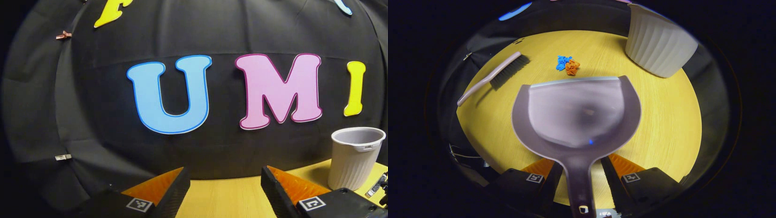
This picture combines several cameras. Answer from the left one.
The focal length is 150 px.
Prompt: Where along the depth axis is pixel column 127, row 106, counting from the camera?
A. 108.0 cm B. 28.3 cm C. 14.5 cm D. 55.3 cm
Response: D. 55.3 cm

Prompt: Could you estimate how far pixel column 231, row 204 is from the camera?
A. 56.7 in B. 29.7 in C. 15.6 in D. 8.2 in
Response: C. 15.6 in

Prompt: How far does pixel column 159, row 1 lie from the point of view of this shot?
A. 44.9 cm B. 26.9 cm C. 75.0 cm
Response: A. 44.9 cm

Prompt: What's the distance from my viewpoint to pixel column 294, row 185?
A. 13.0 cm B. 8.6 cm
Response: B. 8.6 cm

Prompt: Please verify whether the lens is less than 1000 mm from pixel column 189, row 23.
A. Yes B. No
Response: A. Yes

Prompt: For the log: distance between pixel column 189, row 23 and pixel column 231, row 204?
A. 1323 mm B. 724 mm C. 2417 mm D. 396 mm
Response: B. 724 mm

